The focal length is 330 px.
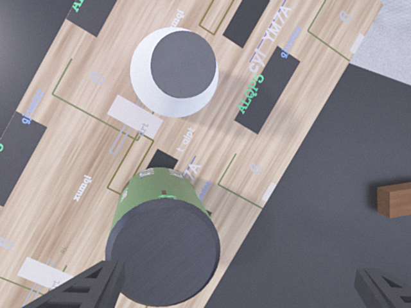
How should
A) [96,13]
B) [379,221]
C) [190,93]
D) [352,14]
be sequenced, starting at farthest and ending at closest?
[379,221] → [352,14] → [96,13] → [190,93]

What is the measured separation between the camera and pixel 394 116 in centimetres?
35.0

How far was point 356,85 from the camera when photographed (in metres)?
0.337

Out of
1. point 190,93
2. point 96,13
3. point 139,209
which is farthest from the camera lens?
point 96,13

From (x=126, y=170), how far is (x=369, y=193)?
25.5 cm

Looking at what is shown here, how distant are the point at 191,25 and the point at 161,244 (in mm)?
194

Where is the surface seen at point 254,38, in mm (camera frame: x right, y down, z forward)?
(45, -107, 310)

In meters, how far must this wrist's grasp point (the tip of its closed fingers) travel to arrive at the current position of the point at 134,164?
0.228

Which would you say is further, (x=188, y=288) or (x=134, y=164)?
(x=134, y=164)

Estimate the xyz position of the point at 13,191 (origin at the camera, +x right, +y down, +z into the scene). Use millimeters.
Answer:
(-169, 33, 294)

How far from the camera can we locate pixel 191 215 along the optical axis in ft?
0.689

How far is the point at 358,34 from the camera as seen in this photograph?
0.326 meters

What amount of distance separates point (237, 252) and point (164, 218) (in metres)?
0.159

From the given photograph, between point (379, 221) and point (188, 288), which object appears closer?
point (188, 288)

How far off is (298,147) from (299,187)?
0.042 m

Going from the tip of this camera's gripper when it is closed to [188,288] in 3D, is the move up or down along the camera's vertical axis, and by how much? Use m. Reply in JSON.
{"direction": "down", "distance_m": 0.053}

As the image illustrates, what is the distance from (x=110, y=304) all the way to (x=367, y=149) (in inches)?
13.13

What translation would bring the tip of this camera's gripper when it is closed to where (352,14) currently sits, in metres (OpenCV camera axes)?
(0.132, -0.168, 0.227)

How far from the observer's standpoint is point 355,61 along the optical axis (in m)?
1.013

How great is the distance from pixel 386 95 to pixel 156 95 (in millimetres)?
272

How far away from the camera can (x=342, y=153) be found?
1.136 ft

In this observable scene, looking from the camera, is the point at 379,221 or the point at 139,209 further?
the point at 379,221

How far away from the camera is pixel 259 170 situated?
330mm

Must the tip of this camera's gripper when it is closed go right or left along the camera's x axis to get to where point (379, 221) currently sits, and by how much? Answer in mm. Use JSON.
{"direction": "right", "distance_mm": 181}

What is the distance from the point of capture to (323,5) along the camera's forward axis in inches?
12.44

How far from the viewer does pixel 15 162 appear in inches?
11.44

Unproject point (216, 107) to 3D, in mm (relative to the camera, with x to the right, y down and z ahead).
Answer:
(10, -44, 313)
